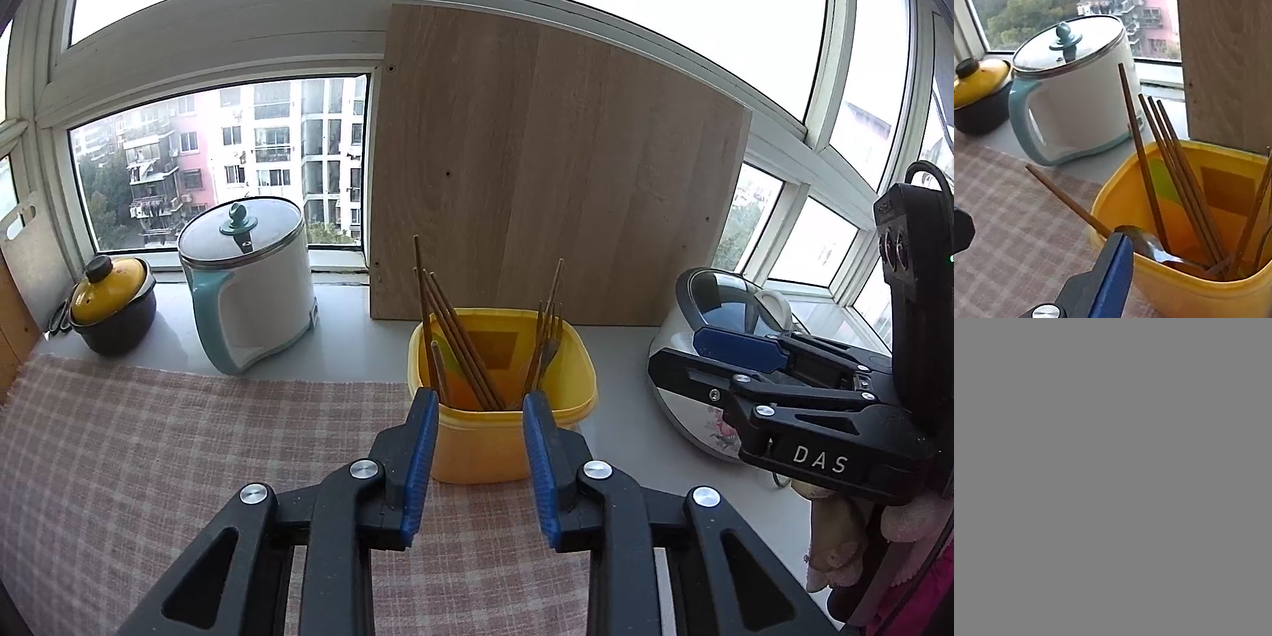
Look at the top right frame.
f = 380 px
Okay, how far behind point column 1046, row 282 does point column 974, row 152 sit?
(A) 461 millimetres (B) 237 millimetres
B
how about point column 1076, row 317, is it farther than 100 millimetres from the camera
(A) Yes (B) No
B
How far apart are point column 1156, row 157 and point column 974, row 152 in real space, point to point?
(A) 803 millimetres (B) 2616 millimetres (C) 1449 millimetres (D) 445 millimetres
D
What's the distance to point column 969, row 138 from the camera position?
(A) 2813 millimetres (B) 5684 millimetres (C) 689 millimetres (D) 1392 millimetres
C
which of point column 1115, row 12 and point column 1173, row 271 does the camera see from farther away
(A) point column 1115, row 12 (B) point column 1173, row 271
A
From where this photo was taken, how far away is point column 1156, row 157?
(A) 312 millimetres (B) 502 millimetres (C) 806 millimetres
A
